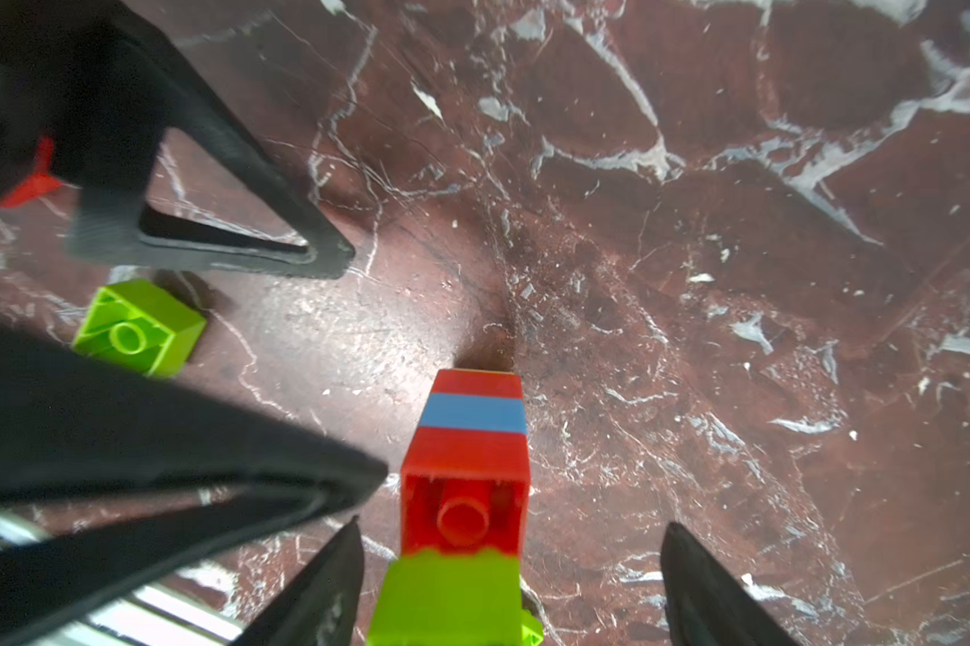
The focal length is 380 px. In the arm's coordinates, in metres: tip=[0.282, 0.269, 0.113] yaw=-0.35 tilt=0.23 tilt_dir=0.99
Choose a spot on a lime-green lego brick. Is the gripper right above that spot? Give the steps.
Lime-green lego brick: pixel (445, 624)
Spot straight below the gripper: (512, 542)
Offset right in the picture ~ -0.015 m
Offset up in the picture ~ -0.005 m
Picture right, in the arm's axes = (cos(yaw), sin(yaw)) = (cos(-0.35), sin(-0.35)) = (0.939, -0.343)
Picture up, in the arm's axes = (-sin(yaw), cos(yaw)) = (0.343, 0.939)
Move = offset right * picture right + offset up * picture up = -0.015 * (0.939, -0.343) + (-0.005) * (0.343, 0.939) = (-0.016, 0.000) m
New position = tip + move = (0.282, 0.269) + (-0.016, 0.000) = (0.266, 0.269) m
Distance to move = sqrt((-0.016)**2 + 0.000**2) = 0.016 m
Lined up (within 0.02 m)? 0.016 < 0.02, so yes
